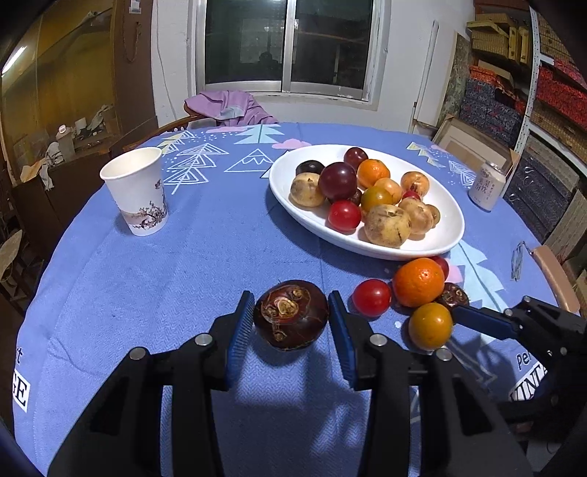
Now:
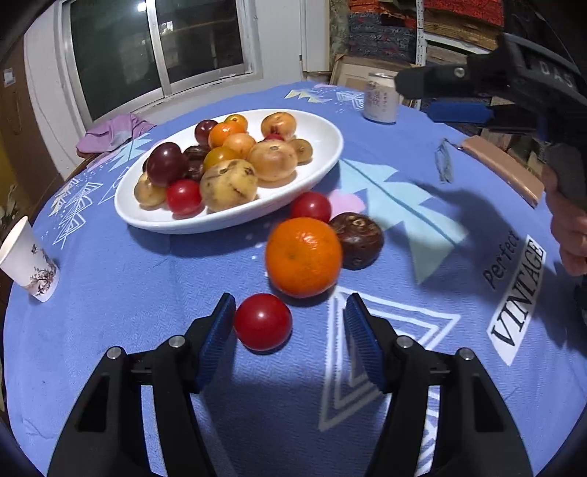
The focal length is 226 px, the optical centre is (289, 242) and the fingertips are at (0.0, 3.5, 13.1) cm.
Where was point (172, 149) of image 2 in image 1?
[350, 171]
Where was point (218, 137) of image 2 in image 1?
[369, 172]
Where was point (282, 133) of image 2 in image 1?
[419, 193]
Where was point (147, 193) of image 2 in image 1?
[309, 194]
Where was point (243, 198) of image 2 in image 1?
[399, 242]
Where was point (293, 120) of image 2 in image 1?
[428, 184]
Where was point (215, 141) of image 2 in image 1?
[365, 175]
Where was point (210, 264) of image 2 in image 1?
[354, 280]
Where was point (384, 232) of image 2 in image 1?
[470, 303]
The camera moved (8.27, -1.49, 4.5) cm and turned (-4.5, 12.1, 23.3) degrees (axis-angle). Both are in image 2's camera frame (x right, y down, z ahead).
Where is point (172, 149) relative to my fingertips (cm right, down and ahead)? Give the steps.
Match in image 1: (350, 171)
Lens distortion: too large to triangulate
Depth by eye ≈ 16.5 cm
Right of the camera ≈ -10.1 cm
Down from the camera ≈ -8.0 cm
Offset = (right, down, depth) - fingertips = (-10.1, -8.0, 16.5) - (0.0, 3.5, 13.1) = (-10.1, -11.5, 3.4) cm
Between the fingers? no
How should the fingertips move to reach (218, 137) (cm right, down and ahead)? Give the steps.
Match in image 1: (369, 172)
Lens distortion: too large to triangulate
Depth by eye ≈ 23.4 cm
Right of the camera ≈ -8.4 cm
Down from the camera ≈ -12.2 cm
Offset = (right, down, depth) - fingertips = (-8.4, -12.2, 23.4) - (0.0, 3.5, 13.1) = (-8.4, -15.7, 10.3) cm
Between the fingers? no
